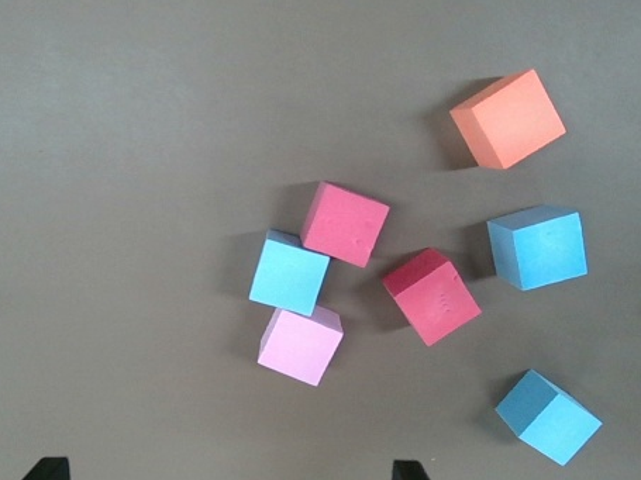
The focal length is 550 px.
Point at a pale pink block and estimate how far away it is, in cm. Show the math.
Location: (299, 342)
Opposite edges: (268, 326), (333, 352)
Size in the image = √((333 − 268)² + (352 − 326)²) = 70 px
Actual size ≈ 6.7 cm
Distance = focal length × actual size ÷ size in the image = 550 × 6.7 ÷ 70 = 52.6 cm
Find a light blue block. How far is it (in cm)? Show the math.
Location: (290, 272)
Opposite edges: (280, 307), (299, 242)
Size in the image = √((299 − 280)² + (307 − 242)²) = 68 px
Actual size ≈ 6.2 cm
Distance = focal length × actual size ÷ size in the image = 550 × 6.2 ÷ 68 = 50.1 cm
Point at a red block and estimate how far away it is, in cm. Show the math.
Location: (427, 289)
Opposite edges: (409, 260), (454, 328)
Size in the image = √((454 − 409)² + (328 − 260)²) = 82 px
Actual size ≈ 8.0 cm
Distance = focal length × actual size ÷ size in the image = 550 × 8.0 ÷ 82 = 53.7 cm
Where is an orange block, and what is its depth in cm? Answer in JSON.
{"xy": [509, 120], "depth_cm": 46.1}
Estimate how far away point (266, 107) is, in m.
0.518
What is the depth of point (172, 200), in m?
0.542
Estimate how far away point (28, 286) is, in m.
0.567
